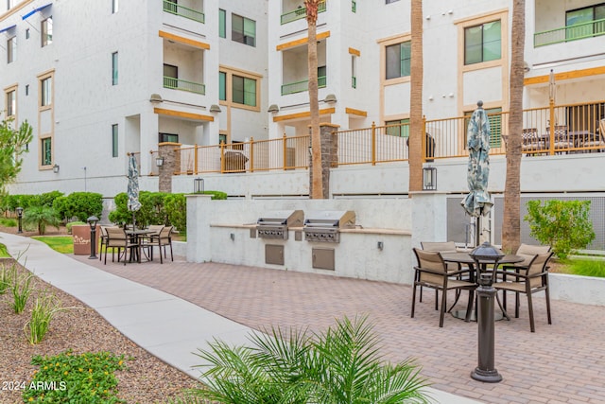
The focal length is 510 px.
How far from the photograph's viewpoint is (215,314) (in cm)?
782

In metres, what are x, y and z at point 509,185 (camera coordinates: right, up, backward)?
(4.57, 0.35, -11.18)

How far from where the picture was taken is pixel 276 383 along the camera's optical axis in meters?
3.08

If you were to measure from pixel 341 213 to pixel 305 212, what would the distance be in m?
1.49

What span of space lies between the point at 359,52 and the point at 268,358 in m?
22.7

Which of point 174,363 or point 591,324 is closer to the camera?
point 174,363

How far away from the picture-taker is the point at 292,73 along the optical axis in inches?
1115

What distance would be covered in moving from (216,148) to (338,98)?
6.02 meters

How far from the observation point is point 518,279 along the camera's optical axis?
27.4ft

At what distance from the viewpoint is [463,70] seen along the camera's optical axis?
2153cm

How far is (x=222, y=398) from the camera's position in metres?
3.06

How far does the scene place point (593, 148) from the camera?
40.8 ft

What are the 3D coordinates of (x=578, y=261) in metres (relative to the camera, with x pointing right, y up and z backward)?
(5.48, -1.18, -10.09)

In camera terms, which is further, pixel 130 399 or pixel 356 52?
pixel 356 52

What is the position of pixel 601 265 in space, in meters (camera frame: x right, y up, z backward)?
(5.54, -1.17, -9.41)

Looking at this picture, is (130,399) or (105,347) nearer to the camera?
(130,399)

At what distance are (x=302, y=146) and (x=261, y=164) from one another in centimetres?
224

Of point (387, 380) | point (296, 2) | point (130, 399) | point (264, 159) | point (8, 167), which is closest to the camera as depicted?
point (387, 380)

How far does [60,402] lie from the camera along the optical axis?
4.37m

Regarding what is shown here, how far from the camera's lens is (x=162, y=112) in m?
25.6

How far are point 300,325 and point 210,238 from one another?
828 centimetres

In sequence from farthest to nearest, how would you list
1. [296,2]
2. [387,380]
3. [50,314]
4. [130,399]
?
[296,2], [50,314], [130,399], [387,380]

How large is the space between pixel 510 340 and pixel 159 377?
4432mm
